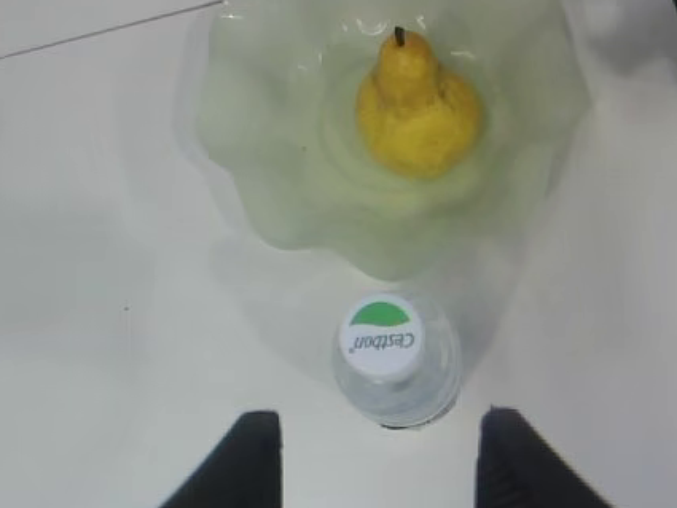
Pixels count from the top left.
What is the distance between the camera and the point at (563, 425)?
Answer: 43.5 centimeters
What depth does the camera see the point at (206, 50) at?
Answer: 52.3 centimeters
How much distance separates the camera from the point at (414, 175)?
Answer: 45.5 centimeters
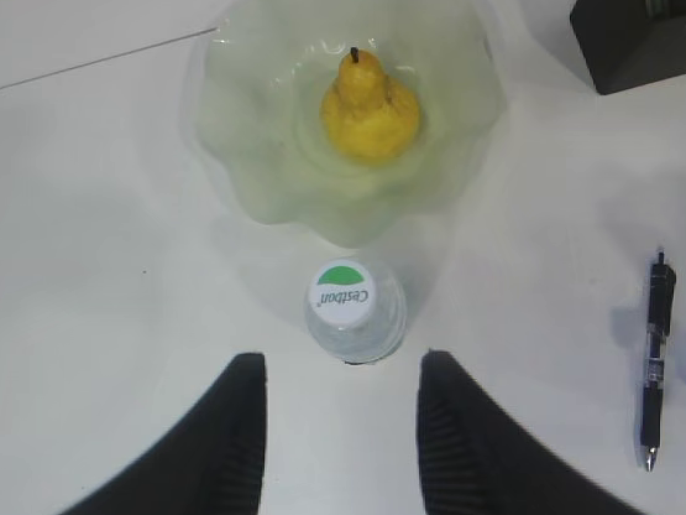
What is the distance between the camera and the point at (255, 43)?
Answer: 46.3 centimeters
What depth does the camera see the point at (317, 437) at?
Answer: 44.1 centimeters
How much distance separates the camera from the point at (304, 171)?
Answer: 47.5 centimeters
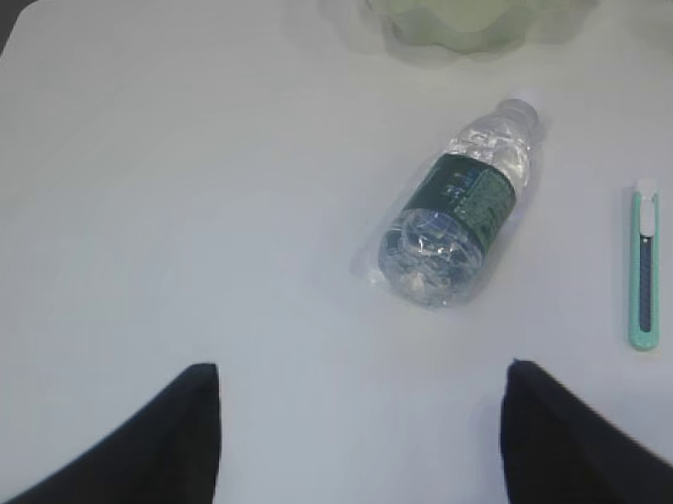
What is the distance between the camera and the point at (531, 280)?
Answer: 38.6 centimeters
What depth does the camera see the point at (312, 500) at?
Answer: 32.2 centimeters
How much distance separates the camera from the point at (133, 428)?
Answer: 9.2 centimeters
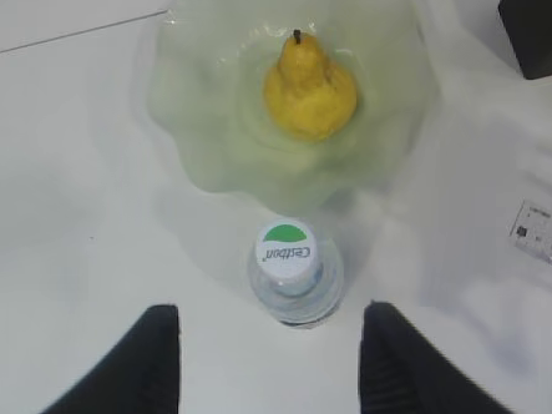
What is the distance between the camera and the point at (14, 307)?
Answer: 49.2 centimeters
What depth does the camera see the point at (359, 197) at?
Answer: 49.1 centimeters
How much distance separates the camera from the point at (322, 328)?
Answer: 46.8 centimeters
